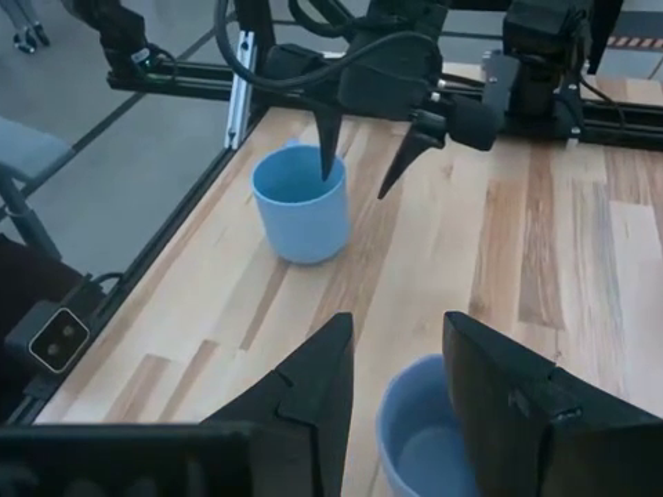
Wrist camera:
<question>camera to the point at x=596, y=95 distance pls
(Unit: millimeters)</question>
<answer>Approximately 592 millimetres</answer>
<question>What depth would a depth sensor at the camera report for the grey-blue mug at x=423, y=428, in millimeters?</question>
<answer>Approximately 321 millimetres</answer>
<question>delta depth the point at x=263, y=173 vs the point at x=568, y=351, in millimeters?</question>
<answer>Approximately 62 millimetres</answer>
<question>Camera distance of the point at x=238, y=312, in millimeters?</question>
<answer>Approximately 424 millimetres</answer>
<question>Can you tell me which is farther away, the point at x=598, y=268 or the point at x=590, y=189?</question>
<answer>The point at x=590, y=189</answer>
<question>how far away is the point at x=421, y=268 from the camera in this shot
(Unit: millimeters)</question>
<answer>Approximately 439 millimetres</answer>
